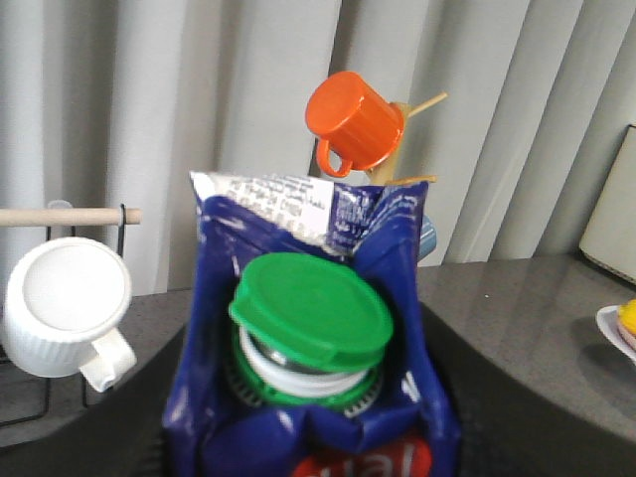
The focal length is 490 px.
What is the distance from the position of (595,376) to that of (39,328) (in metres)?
0.634

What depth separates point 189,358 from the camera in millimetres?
86

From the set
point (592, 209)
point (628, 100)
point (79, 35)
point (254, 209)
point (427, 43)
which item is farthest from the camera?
point (592, 209)

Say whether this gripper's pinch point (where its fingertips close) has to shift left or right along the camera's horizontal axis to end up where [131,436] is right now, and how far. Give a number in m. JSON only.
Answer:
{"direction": "left", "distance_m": 0.025}

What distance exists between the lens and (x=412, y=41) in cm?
61.4

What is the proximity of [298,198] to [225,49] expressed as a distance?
0.494 m

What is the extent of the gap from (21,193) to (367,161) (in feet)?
1.124

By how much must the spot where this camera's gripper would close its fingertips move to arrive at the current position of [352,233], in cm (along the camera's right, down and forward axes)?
(0.9, -2.9, 0.5)

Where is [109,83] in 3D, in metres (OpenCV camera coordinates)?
(-0.215, -0.139, 0.510)

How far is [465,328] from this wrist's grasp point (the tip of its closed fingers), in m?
0.615

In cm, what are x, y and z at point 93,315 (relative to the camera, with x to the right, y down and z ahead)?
(-15.0, 6.5, 33.1)

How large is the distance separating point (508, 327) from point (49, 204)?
60.7 centimetres

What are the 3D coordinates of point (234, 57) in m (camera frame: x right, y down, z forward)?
(-0.097, -0.187, 0.568)

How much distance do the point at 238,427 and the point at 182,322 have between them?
0.514 meters

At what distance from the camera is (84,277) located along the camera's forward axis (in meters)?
0.339

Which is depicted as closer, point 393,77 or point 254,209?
point 254,209

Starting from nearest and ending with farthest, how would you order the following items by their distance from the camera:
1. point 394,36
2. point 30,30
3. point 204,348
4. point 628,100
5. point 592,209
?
1. point 204,348
2. point 30,30
3. point 394,36
4. point 628,100
5. point 592,209

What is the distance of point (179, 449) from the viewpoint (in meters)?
0.077

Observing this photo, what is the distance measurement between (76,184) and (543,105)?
2.290 feet

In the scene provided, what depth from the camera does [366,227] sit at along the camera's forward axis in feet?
0.401

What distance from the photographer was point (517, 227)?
958 millimetres

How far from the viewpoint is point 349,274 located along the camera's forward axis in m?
0.102

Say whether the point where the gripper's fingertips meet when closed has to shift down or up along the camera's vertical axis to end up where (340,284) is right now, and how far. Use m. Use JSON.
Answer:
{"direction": "up", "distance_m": 0.020}

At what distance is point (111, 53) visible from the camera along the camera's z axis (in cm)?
49.9

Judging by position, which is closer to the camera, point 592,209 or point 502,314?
point 502,314

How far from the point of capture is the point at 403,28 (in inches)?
23.75

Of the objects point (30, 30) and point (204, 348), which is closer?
point (204, 348)
